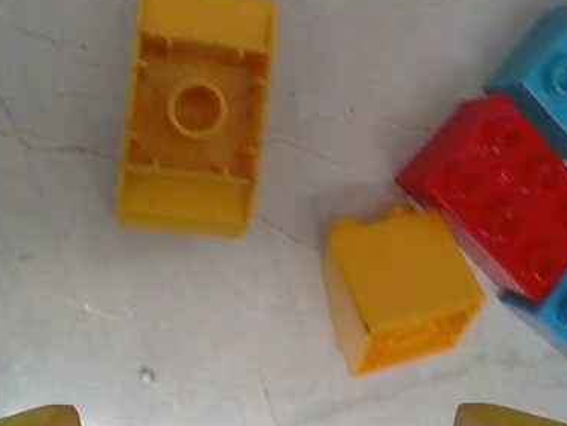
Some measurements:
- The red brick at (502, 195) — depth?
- 158 mm or so.
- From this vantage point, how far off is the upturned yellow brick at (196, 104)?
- Depth: 139 mm.
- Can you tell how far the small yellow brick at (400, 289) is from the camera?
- It's 147 mm away.
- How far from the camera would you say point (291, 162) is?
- Around 164 mm.
